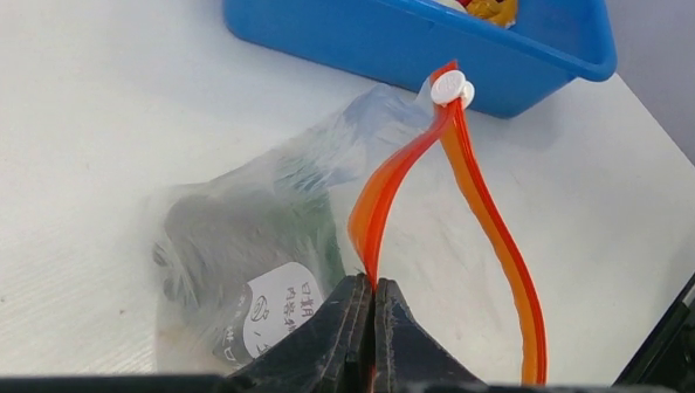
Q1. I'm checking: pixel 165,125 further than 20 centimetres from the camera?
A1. yes

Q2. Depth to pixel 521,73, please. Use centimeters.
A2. 48.3 centimetres

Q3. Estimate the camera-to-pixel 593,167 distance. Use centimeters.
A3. 58.9 centimetres

